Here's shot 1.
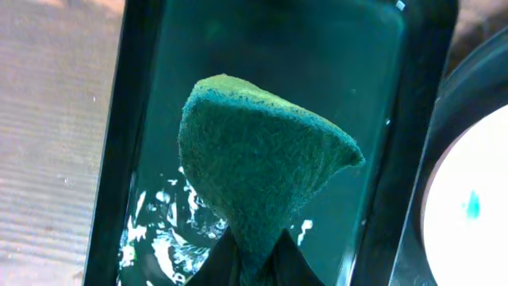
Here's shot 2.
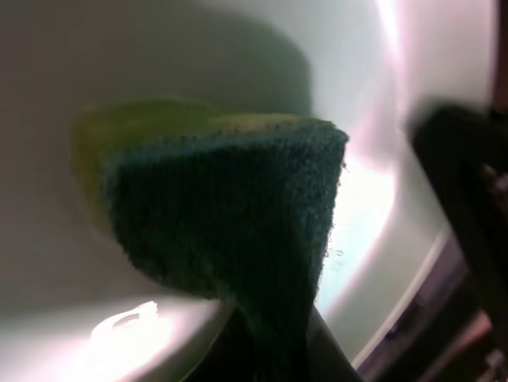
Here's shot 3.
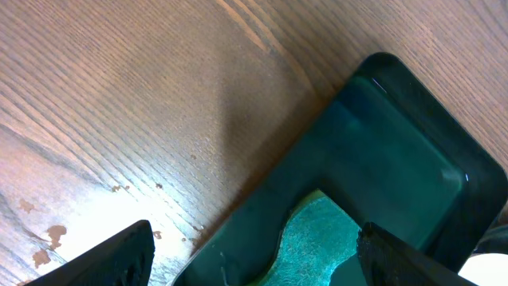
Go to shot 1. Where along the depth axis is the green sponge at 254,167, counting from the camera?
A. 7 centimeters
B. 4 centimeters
A
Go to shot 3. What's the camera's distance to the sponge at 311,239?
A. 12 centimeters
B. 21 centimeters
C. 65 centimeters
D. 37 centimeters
B
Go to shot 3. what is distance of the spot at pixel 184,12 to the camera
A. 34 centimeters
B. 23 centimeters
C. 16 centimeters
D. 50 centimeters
B
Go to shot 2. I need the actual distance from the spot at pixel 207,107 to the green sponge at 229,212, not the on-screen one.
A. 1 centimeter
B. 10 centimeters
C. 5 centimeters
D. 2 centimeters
D
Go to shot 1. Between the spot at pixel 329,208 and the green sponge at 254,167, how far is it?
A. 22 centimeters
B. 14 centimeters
B
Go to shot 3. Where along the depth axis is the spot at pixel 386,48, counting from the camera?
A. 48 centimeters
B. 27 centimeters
B
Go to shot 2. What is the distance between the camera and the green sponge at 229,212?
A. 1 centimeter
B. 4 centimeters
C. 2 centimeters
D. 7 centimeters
D
